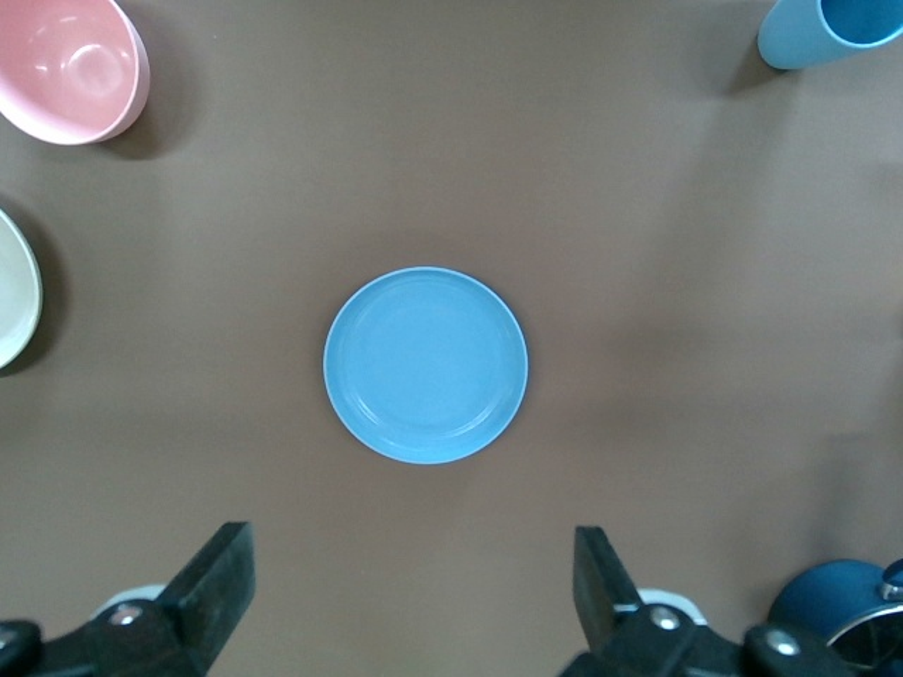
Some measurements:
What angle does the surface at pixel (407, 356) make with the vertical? 89 deg
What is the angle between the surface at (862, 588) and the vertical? 3 deg
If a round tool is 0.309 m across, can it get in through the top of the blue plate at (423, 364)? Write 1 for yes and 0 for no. 0
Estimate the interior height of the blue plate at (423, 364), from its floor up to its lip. 0.012 m
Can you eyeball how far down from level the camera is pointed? 78 deg
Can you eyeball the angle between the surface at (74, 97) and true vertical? 82 deg
